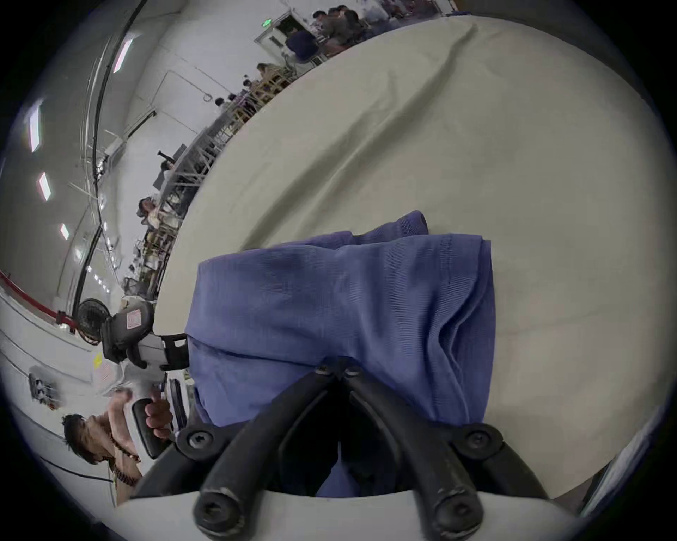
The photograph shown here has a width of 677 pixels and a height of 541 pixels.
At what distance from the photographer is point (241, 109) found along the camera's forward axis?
11.159 ft

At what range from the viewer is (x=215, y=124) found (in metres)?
1.722

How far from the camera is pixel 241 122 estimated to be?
11.538 ft

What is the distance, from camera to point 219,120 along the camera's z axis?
176.4 centimetres
